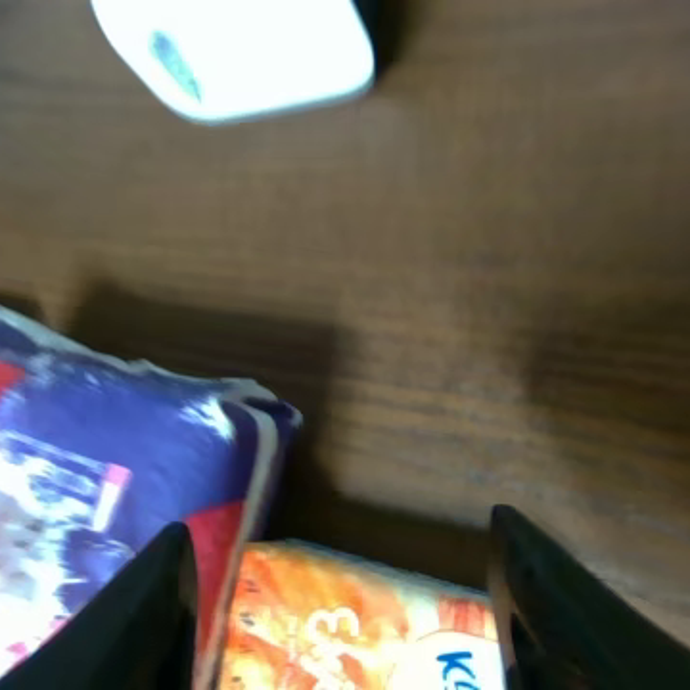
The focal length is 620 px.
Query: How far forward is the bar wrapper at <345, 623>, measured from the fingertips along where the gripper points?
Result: 31 mm
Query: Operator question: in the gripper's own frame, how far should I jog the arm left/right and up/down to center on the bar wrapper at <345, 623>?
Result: 5 mm to the right, 47 mm down
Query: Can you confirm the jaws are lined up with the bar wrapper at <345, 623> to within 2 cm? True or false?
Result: False
